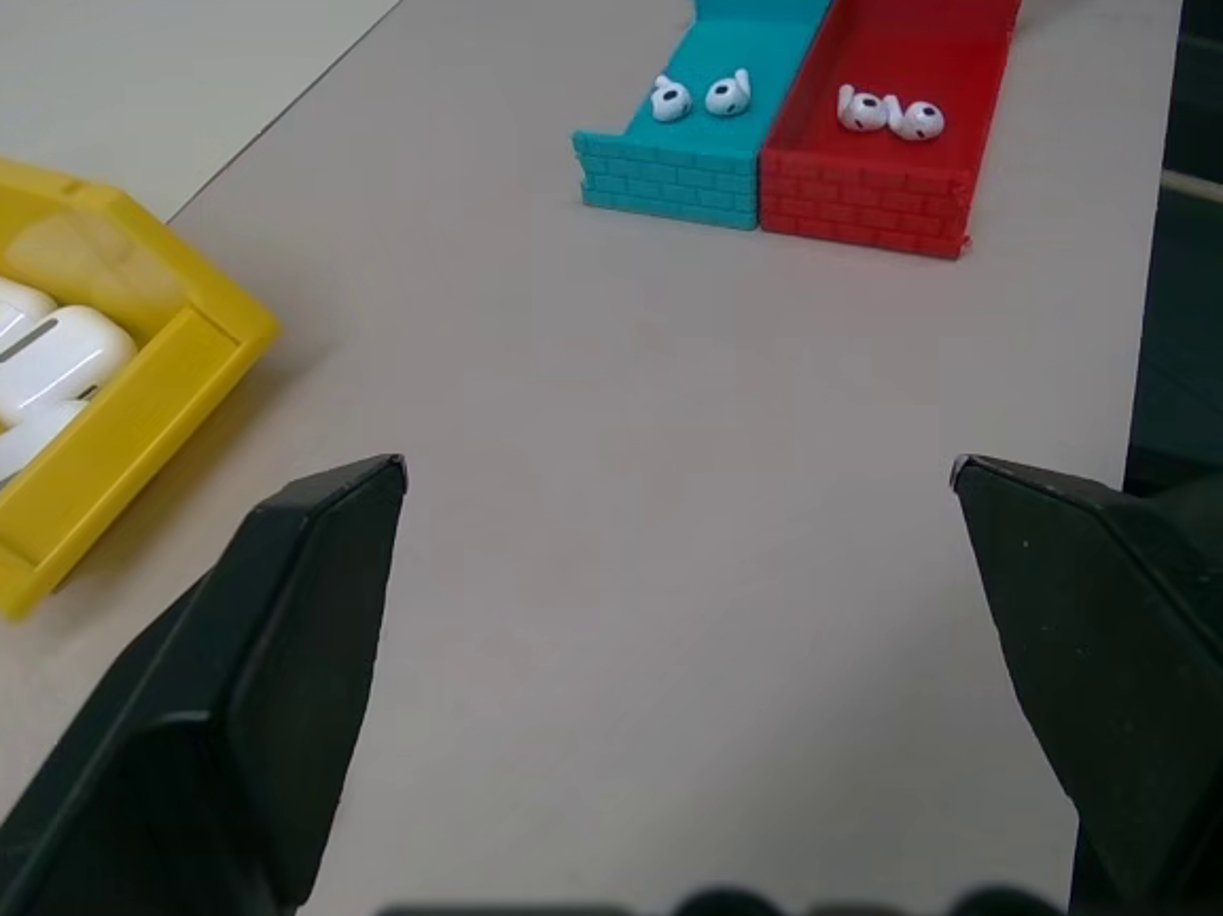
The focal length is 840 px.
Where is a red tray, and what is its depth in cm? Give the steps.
Position in the image: (918, 30)
Edge pixels: (798, 76), (990, 121)
Apparent span = √((990 − 798)² + (121 − 76)²) = 197 px
Real span ≈ 7.7 cm
Distance from the camera = focal length × real span / apparent span = 840 × 7.7 / 197 = 32.8 cm
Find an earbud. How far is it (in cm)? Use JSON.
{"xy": [730, 94], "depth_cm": 33.8}
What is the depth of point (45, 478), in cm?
23.3
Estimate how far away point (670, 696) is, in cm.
20.8
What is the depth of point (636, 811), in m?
0.193
